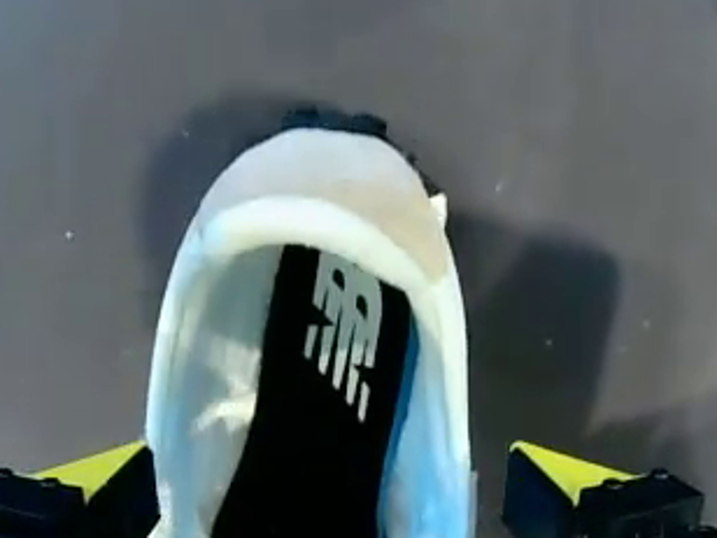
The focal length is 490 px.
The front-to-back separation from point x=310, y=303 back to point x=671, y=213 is 0.05m.
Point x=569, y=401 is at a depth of 0.22m.
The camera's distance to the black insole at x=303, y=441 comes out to 0.16m.
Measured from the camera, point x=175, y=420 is 0.13m away.
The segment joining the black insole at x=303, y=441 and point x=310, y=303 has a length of 0.05m.
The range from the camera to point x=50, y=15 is 0.19m.
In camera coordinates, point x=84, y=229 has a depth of 0.20m.
